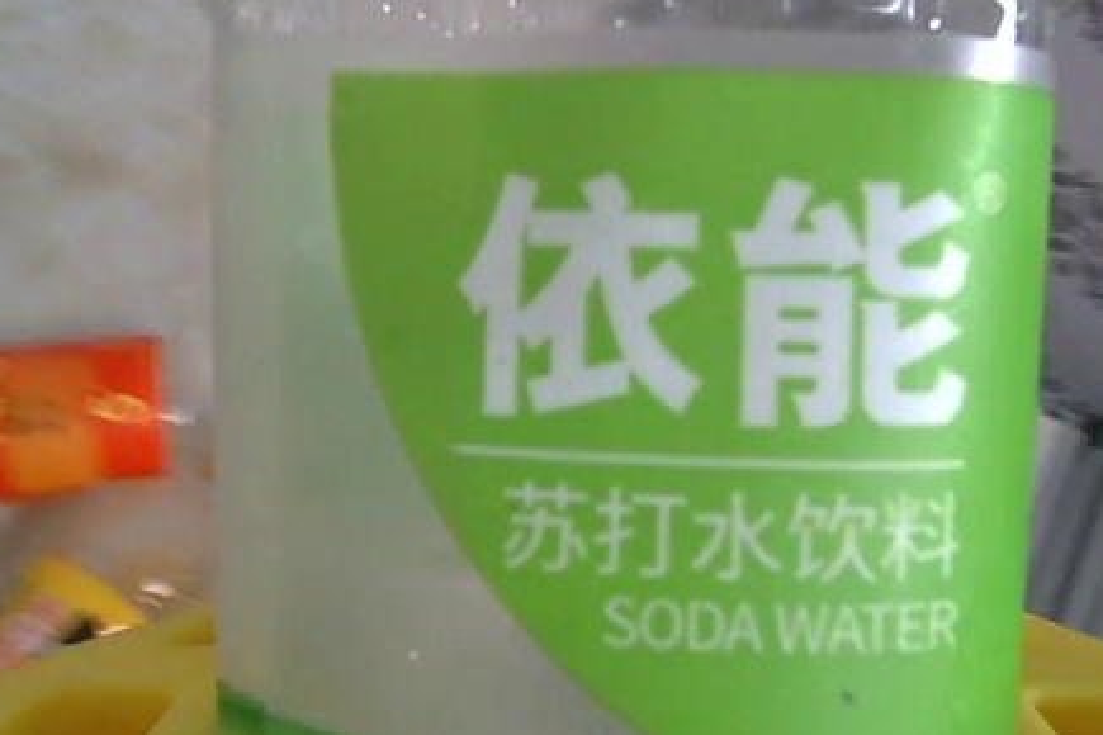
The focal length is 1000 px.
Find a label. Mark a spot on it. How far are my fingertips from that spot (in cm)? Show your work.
Where the fingertips would meet: at (600, 635), depth: about 9.4 cm
Label: at (701, 325), depth: about 5.0 cm
Forward = object depth - fingertip depth = 5.0 - 9.4 = -4.4 cm
Right of the fingertips: about 0.5 cm
Down from the fingertips: about -3.2 cm
Straight-line distance = sqrt(forward^2 + right^2 + down^2) = sqrt((-4.4)^2 + 0.5^2 + (-3.2)^2) = 5.5 cm
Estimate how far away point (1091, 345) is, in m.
0.675
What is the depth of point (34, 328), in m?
0.426
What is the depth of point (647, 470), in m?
0.051
